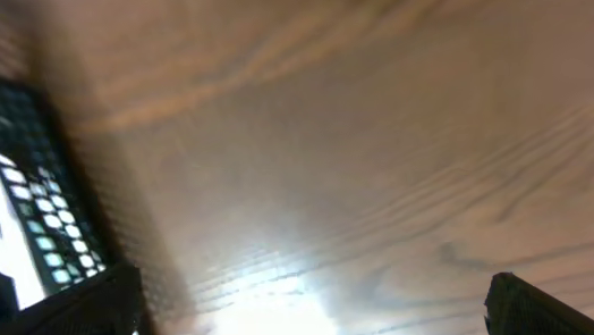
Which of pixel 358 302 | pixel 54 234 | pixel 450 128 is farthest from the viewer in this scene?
pixel 358 302

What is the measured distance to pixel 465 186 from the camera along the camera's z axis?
0.969 ft

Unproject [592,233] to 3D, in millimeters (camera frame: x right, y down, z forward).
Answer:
(245, 55, 293)

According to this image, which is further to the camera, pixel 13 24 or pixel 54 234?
pixel 13 24

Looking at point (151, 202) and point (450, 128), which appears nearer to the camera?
point (450, 128)

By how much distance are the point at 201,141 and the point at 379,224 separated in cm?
16.2

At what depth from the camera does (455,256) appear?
0.992 ft

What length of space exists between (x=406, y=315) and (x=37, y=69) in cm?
36.9

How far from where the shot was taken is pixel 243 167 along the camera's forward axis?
30.5 centimetres

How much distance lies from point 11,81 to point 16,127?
2.91 inches

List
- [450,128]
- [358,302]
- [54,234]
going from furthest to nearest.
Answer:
[358,302] > [450,128] > [54,234]

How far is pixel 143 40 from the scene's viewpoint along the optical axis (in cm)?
29.9

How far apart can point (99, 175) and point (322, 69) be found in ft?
0.67

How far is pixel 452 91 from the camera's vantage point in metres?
0.29

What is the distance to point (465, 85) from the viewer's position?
0.29 meters

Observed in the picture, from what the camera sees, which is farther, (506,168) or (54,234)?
(506,168)

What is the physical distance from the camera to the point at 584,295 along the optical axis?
299 mm

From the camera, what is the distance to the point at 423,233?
0.30 meters

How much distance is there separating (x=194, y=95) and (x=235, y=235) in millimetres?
120

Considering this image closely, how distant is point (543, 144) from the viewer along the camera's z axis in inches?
11.32

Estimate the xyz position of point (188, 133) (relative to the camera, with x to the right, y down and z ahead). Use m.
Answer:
(-0.088, -0.028, 0.305)

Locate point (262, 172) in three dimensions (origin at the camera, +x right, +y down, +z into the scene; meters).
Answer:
(-0.028, 0.004, 0.305)

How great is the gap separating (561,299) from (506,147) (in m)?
0.14
